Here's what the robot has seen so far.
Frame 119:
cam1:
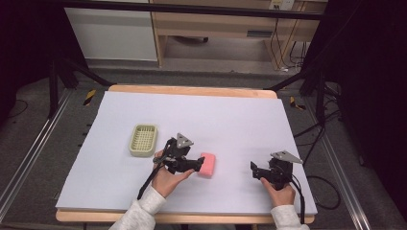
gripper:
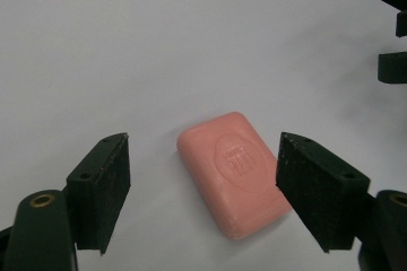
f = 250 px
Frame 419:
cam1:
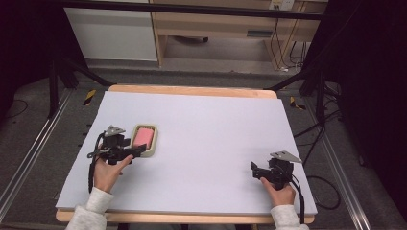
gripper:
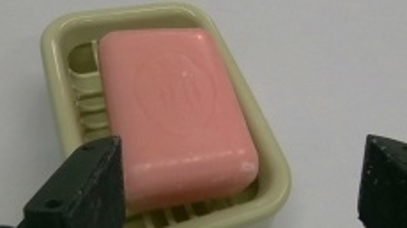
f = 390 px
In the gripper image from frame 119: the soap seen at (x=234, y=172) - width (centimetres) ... 5.4
